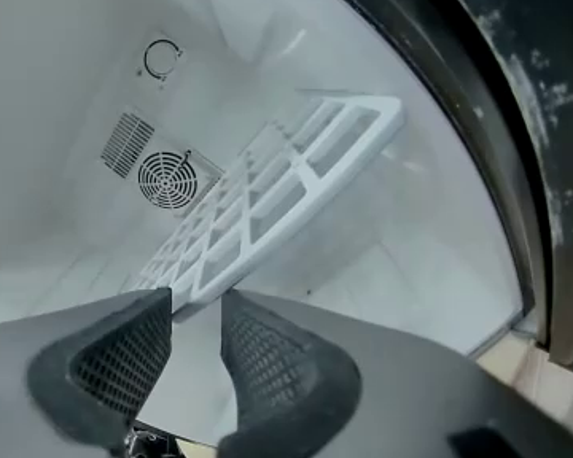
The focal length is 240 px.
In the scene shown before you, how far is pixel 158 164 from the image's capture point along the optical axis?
0.862 ft

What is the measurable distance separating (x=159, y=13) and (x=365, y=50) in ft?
0.827

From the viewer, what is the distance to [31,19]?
5.7 centimetres

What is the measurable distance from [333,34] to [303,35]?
0.040ft

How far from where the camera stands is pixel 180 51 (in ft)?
0.647

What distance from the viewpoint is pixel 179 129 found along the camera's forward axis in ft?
0.812

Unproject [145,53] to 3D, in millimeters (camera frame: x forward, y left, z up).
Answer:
(188, 148, 196)

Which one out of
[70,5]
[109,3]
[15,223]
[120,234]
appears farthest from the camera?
[120,234]

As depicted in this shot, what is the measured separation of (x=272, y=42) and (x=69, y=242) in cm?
37.5

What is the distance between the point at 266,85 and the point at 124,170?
21.6 cm

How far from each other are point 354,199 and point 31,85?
354 millimetres

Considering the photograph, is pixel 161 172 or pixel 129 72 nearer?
pixel 129 72

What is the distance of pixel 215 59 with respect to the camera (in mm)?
210

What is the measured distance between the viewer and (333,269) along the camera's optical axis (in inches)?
13.83

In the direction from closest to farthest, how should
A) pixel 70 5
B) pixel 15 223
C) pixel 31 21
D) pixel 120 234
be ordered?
pixel 31 21, pixel 70 5, pixel 15 223, pixel 120 234

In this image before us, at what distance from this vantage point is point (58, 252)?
242 millimetres

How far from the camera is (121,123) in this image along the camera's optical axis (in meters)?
0.227

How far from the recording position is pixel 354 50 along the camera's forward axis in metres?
0.067

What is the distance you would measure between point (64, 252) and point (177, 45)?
326 mm

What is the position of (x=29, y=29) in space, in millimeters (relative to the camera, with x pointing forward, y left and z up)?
(61, 165, 131)

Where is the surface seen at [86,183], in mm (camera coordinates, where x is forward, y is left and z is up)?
(260, 281, 53)

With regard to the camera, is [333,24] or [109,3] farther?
[109,3]

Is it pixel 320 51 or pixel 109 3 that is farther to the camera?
pixel 109 3
